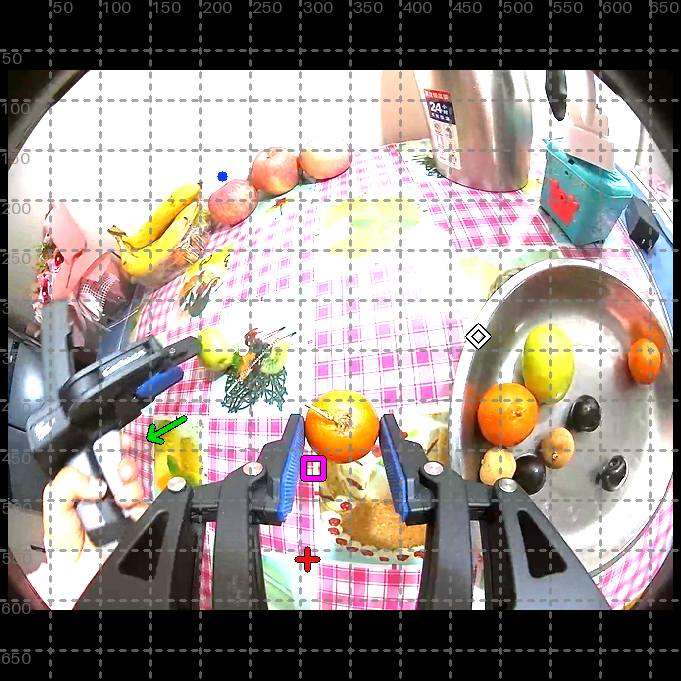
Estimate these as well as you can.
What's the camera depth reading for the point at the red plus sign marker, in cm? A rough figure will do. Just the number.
16

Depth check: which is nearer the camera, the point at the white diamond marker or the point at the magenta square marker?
point at the white diamond marker

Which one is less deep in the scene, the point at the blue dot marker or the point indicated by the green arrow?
point indicated by the green arrow

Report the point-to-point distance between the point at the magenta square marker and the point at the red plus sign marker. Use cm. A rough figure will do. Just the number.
8

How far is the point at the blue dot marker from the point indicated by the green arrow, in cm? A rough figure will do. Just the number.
43

